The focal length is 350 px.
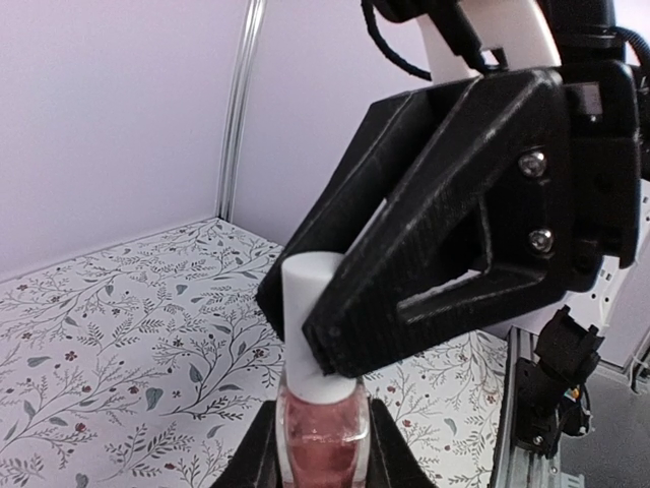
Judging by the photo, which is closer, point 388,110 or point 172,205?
point 388,110

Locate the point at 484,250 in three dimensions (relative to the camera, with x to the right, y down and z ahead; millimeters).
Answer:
(47, 3, 92)

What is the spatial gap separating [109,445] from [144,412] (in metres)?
0.06

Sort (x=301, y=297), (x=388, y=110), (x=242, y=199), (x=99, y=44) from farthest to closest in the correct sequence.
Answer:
(x=242, y=199) > (x=99, y=44) > (x=388, y=110) > (x=301, y=297)

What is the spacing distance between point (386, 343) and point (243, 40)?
2.733 feet

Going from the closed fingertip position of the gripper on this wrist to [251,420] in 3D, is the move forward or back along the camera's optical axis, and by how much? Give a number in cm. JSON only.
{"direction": "forward", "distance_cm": 23.3}

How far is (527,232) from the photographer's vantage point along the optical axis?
0.265ft

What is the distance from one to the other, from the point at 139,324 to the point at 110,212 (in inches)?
11.39

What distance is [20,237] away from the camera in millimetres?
430

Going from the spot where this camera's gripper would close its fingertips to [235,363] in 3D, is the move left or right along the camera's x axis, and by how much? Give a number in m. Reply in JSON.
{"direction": "left", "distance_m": 0.107}

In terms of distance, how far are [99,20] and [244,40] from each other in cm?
36.7

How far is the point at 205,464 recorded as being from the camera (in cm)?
26.4

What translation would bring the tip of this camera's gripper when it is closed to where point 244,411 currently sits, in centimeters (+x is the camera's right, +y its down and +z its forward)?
(-8.4, 13.2, 24.1)

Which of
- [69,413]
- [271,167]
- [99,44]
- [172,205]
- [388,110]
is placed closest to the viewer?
[388,110]

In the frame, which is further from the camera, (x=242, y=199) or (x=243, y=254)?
(x=242, y=199)

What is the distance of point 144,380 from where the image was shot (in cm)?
33.6

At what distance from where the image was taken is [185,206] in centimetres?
76.3

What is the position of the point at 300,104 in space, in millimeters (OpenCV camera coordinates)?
(-47, -291, 707)

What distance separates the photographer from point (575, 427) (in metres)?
0.35

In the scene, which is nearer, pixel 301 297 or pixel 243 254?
pixel 301 297

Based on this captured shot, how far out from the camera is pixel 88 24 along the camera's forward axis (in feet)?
1.33

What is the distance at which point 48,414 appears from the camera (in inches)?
9.70

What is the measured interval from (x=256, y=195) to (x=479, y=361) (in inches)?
23.87

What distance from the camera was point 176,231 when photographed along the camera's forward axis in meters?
0.71

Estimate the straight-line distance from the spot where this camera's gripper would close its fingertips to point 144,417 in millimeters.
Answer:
298

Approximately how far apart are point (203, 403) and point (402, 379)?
0.837 feet

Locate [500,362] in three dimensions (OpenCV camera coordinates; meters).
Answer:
(0.292, 0.201, 0.492)
